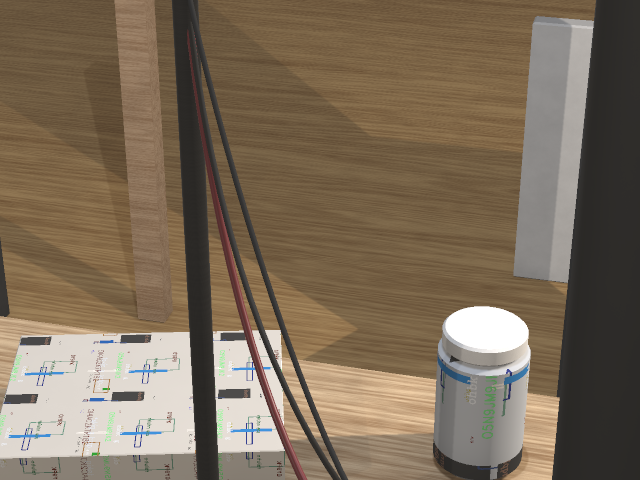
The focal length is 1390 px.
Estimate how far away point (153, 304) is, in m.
2.994
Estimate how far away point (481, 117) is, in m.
3.991
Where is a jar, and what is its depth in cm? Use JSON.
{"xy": [481, 393], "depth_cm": 102.2}
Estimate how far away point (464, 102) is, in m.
4.088
